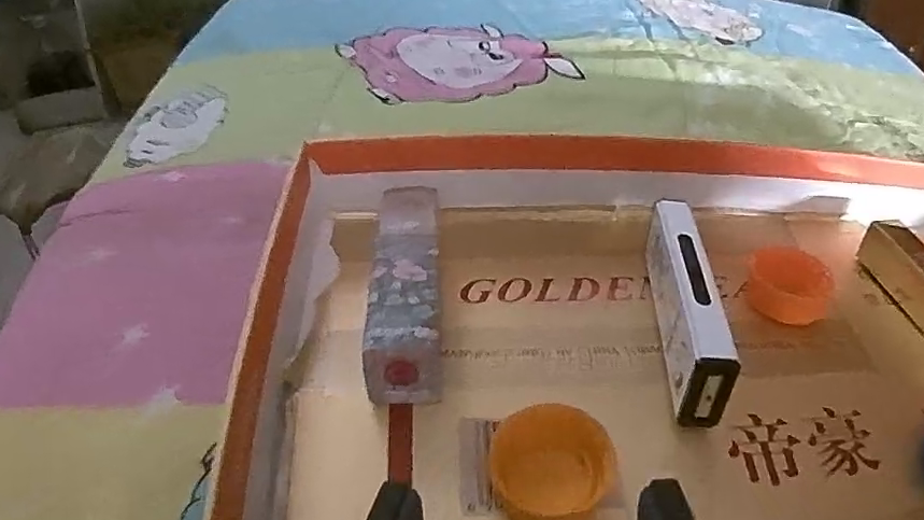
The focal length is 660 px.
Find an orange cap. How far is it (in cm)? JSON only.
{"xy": [551, 452], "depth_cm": 15.7}
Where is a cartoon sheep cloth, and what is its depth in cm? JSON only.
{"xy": [408, 64], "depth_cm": 33.2}
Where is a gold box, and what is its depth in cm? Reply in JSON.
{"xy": [915, 278], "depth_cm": 21.1}
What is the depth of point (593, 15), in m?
0.399
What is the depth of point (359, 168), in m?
0.219
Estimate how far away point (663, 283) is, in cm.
19.7
